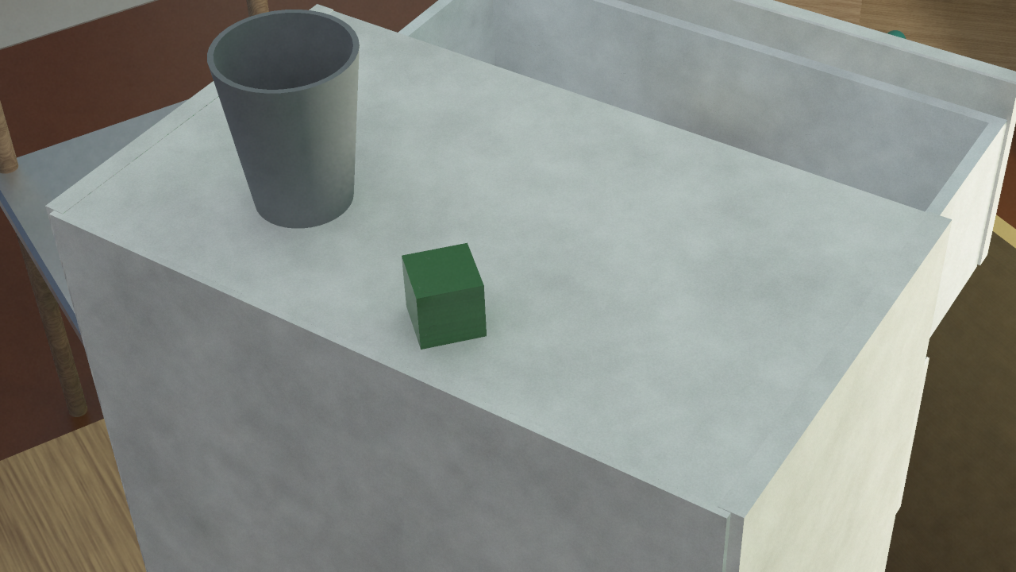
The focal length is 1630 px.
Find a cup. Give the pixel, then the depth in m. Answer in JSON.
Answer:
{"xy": [291, 124], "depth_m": 0.769}

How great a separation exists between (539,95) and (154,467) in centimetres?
30.6

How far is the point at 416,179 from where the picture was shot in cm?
85.0

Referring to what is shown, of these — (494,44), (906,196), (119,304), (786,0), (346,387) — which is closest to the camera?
(346,387)

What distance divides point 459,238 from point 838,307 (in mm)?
188

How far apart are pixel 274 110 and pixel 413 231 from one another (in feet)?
0.325

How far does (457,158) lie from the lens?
86.2 cm

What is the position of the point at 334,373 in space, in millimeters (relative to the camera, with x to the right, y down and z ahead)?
(-82, 42, 773)

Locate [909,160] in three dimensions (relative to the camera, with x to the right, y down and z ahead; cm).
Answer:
(24.3, -7.6, 98.6)

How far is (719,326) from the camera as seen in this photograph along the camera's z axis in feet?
2.488

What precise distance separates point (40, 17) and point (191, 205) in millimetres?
1334

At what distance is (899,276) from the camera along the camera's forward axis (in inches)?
30.72

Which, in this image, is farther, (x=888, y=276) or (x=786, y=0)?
(x=786, y=0)

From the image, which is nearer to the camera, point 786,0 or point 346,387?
point 346,387

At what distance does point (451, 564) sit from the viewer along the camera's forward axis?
32.08 inches

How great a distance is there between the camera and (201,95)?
35.92 inches

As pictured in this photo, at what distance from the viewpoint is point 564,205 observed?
0.829 m

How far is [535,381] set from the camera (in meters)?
0.734
